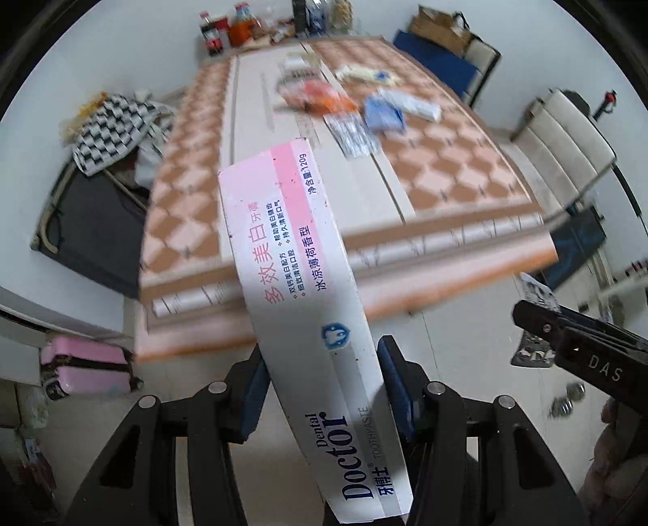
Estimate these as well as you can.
What's the difference between how far pixel column 144, row 161 is and how far pixel column 330, row 170 is from the camera, in centimetres?
41.0
Can you tell if the long white-and-pink cardboard toothpaste box located at column 299, row 307 is more than 6.4 cm away from the camera? Answer yes or no.
yes
is pixel column 486, row 115 closer than 250 cm to the camera
Answer yes or no.
yes
Pixel column 201, row 398 nearer to the lens than pixel column 181, row 378? Answer yes or no.
yes
Depth comparison between pixel column 357, row 150 and pixel column 262, row 472: which is farther?
pixel column 262, row 472
